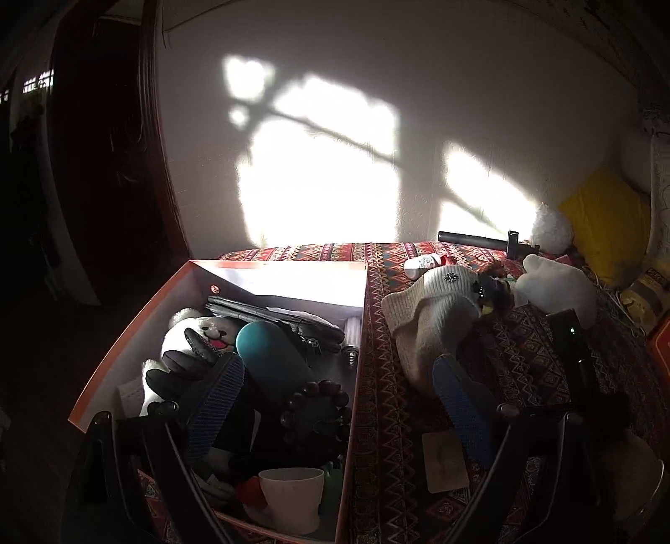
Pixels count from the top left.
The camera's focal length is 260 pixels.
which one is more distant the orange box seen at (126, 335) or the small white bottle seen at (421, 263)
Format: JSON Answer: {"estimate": "small white bottle"}
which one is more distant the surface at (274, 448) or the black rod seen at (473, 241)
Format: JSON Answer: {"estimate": "black rod seen at (473, 241)"}
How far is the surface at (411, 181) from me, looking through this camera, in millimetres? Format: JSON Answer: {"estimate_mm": 633}
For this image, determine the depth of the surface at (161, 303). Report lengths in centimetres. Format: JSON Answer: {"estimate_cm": 32.0}
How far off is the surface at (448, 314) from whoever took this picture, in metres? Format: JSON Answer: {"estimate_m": 0.308}
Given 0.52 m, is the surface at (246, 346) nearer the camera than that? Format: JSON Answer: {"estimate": true}
